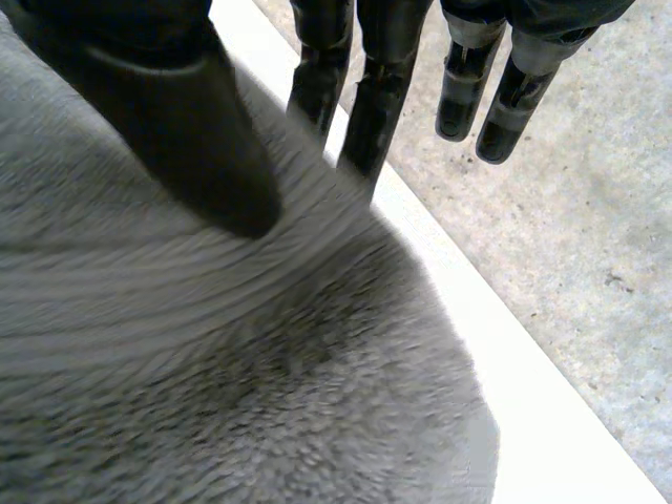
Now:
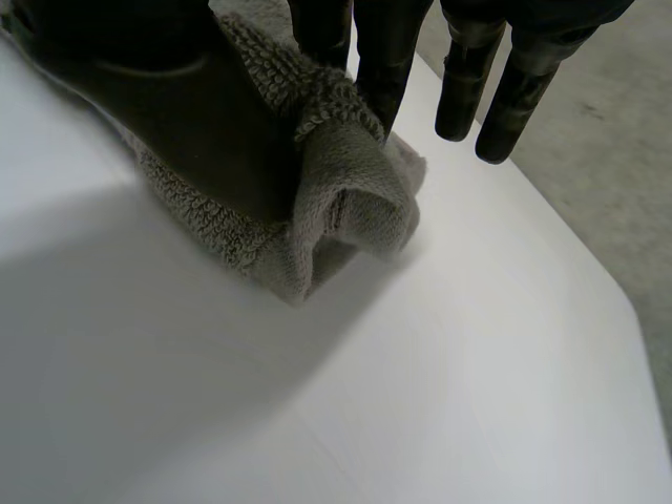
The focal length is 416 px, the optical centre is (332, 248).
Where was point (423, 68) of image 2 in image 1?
[422, 214]
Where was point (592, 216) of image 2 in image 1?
[626, 408]
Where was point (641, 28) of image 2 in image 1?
[669, 199]
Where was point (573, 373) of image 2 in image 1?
out of view
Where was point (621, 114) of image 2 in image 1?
[654, 290]
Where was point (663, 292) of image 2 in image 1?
out of view
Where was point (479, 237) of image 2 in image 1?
[502, 464]
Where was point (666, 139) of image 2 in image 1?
out of view
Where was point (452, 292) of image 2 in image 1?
out of view
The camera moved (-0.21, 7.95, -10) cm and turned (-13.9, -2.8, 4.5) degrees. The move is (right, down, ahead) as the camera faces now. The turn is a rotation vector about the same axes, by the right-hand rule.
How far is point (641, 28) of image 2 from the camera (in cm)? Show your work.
Match in image 1: (669, 199)
Lens distortion: small
Without the rotation = (669, 199) rotated by (13.9, 2.8, -4.5) degrees = (721, 56)
Disparity in x = 721 − 641 = 80 px
Pixels from centre = 721 − 332 = 389 px
Depth = (focal length × move right − pixels from centre × move ahead) / disparity = (416 × (-0.21) − 389 × (-10)) / 80 = (-87.36 − (-3890)) / 80 = 3802.64 / 80 = 47.5 cm
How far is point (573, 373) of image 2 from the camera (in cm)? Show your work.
Match in image 1: out of view, so can't triangulate
Depth ≈ 37.7 cm
